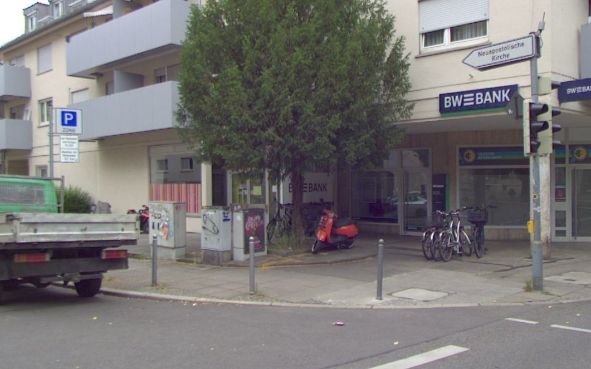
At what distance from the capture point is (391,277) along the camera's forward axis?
10.1 metres

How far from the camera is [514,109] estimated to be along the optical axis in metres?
9.77

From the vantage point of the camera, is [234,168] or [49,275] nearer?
[49,275]

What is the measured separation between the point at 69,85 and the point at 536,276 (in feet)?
84.1

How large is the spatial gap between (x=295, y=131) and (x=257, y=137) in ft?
2.86

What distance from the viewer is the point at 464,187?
1723 centimetres

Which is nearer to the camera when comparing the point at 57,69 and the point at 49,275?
the point at 49,275

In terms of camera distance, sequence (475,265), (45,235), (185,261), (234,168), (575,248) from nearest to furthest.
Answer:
(45,235), (475,265), (234,168), (185,261), (575,248)

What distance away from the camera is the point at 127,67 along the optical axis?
24.5 m

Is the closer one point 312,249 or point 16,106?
point 312,249

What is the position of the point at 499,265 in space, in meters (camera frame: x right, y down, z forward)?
(4.28, 1.63, 11.54)

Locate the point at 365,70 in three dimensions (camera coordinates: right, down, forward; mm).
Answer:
(1589, -2477, 12495)

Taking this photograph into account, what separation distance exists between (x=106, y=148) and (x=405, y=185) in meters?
14.8

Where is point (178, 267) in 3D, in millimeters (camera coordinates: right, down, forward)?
(-2607, 1787, 12413)

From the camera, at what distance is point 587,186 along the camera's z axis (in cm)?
1619

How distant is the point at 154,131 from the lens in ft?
76.4

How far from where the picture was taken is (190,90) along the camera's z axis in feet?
40.8

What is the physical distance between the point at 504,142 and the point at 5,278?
14024 mm

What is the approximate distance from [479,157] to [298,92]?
322 inches

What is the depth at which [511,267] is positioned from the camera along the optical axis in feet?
36.8

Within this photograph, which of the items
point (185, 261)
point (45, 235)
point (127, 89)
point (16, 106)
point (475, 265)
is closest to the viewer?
point (45, 235)

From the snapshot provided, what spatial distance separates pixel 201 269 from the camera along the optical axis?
12.0 metres

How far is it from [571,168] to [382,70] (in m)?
5.35
